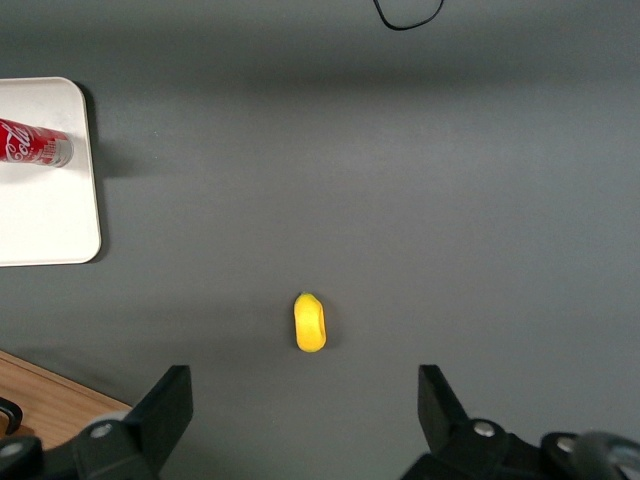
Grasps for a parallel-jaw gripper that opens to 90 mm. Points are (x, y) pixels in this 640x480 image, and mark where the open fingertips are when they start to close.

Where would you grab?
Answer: [[290, 323], [330, 320]]

